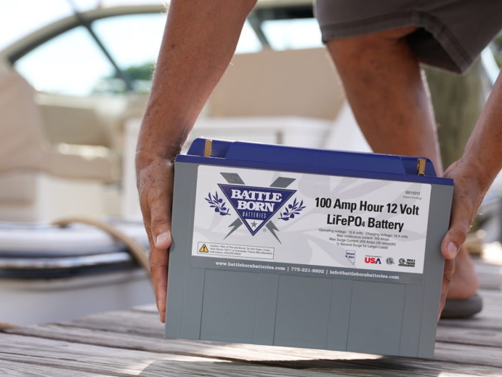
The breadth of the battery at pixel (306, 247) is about 32cm.
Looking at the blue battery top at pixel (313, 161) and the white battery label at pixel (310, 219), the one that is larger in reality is the blue battery top.
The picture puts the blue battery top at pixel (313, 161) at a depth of 119cm.
